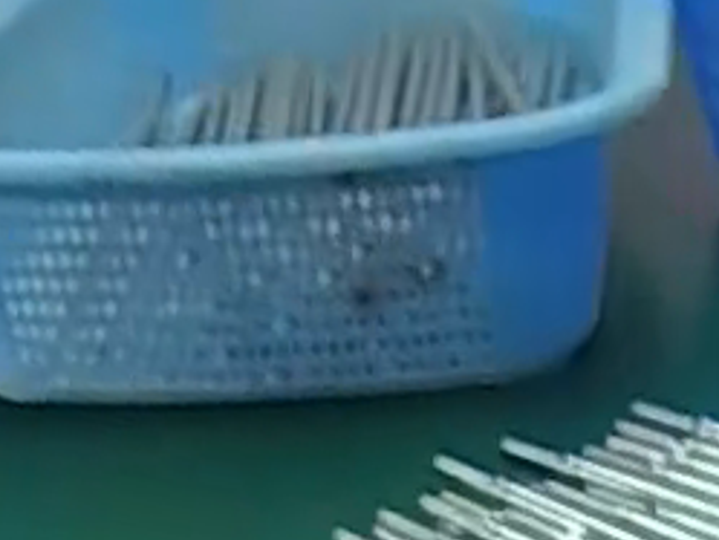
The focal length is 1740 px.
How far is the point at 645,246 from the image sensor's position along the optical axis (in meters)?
0.610

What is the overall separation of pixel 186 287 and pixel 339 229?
0.047 m

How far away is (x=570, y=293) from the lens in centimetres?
50.4

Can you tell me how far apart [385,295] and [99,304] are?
7.9 cm

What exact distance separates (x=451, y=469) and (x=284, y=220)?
0.080 meters

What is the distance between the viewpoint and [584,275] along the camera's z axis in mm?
504

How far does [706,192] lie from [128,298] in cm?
20.4

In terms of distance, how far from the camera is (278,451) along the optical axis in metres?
0.486

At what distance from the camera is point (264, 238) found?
46.6 cm

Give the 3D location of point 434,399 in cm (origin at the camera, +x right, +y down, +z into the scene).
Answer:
(2.2, 3.8, 50.8)

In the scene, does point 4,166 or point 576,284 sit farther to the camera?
point 576,284

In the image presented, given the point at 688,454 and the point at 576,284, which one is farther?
the point at 576,284

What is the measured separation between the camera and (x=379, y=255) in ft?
1.552

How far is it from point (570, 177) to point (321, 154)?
0.238ft

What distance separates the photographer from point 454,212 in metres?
0.466

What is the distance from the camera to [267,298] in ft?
1.584

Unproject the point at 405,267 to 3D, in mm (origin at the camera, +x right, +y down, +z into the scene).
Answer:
(13, -1, 477)

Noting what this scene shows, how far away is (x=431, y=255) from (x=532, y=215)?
0.099ft

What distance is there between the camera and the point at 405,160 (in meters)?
0.447

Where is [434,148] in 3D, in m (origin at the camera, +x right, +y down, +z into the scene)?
(0.019, -0.031, 0.444)
